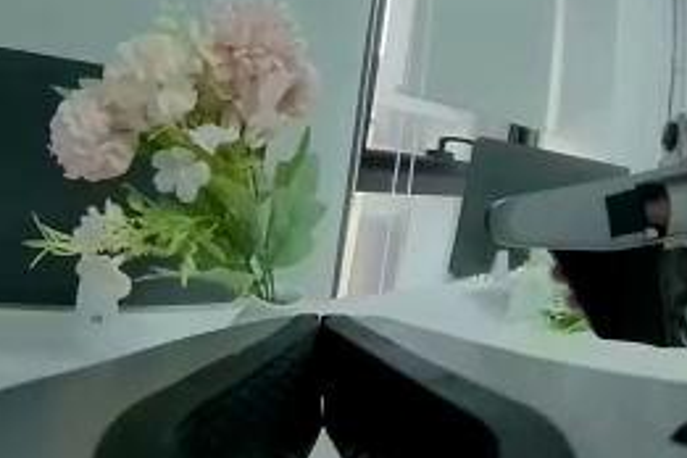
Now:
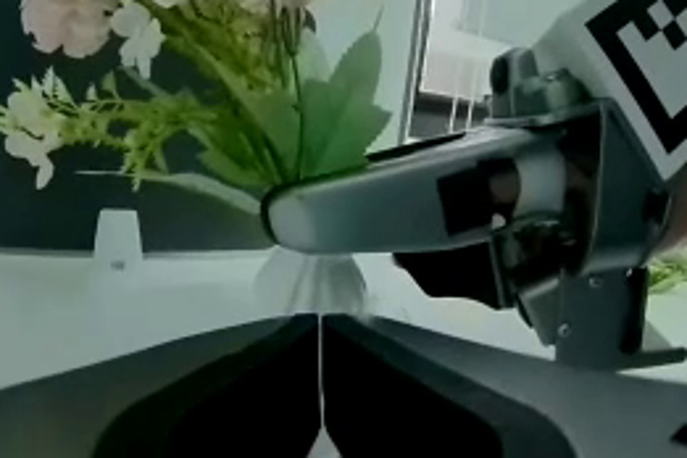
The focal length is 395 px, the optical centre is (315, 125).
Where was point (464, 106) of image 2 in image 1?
[406, 160]
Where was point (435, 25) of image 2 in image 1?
[380, 86]
